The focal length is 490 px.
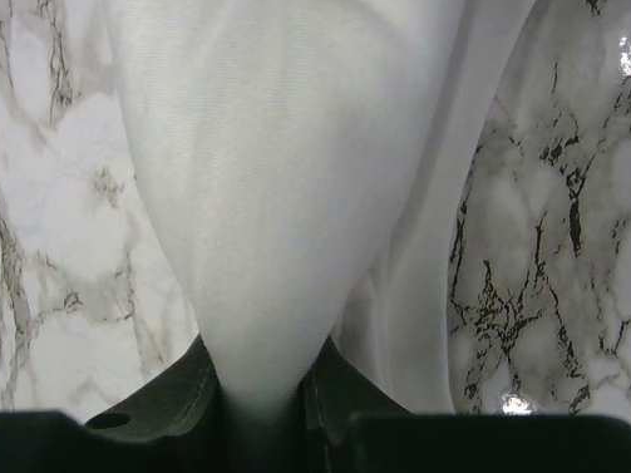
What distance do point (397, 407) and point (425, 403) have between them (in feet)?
0.252

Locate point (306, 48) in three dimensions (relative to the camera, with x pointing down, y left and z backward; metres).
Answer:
(-0.036, 0.002, -0.095)

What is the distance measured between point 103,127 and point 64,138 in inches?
0.94

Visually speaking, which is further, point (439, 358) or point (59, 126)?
point (59, 126)

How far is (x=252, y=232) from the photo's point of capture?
0.096 metres

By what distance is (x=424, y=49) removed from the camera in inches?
4.26

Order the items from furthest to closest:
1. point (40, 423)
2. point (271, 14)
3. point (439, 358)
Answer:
point (439, 358) → point (271, 14) → point (40, 423)

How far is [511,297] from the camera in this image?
5.29 inches

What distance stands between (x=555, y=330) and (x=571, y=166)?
43 millimetres

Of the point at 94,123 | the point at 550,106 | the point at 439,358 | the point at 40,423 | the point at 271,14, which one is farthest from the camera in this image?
the point at 94,123

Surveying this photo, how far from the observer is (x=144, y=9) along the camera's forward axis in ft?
0.349

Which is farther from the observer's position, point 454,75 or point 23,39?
point 23,39

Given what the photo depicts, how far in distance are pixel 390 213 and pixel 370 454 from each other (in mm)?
83

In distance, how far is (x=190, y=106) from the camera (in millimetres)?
98

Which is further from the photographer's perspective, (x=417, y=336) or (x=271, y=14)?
(x=417, y=336)

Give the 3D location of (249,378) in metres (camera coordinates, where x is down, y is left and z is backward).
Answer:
(0.029, 0.014, -0.098)

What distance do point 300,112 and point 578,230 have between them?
77mm

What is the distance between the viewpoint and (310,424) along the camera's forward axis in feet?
0.242

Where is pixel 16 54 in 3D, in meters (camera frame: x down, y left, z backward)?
(-0.077, 0.126, -0.203)

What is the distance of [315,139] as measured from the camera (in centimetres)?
9.5

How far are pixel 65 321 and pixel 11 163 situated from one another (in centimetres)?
7.6

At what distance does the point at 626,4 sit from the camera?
11.3 cm

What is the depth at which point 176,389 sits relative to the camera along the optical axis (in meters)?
0.088
